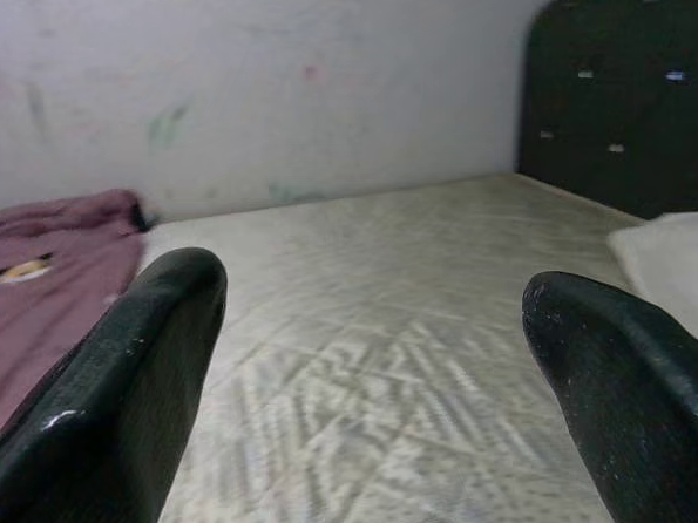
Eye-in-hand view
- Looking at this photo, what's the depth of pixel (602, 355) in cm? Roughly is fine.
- Approximately 8 centimetres.
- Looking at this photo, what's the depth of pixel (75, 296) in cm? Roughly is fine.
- Approximately 93 centimetres.
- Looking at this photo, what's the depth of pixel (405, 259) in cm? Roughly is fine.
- Approximately 107 centimetres.
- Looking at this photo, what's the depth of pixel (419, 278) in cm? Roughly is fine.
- Approximately 99 centimetres.
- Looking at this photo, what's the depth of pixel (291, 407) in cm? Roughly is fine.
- Approximately 66 centimetres.
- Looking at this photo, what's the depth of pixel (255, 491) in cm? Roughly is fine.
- Approximately 54 centimetres.
